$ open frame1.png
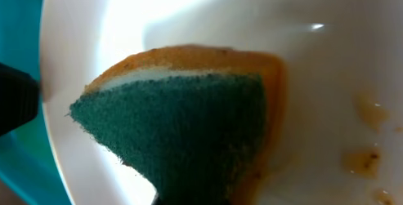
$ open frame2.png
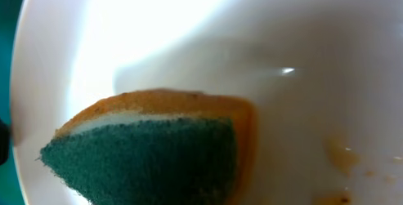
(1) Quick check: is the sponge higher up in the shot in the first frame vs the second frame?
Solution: yes
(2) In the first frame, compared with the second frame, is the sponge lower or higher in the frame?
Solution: higher
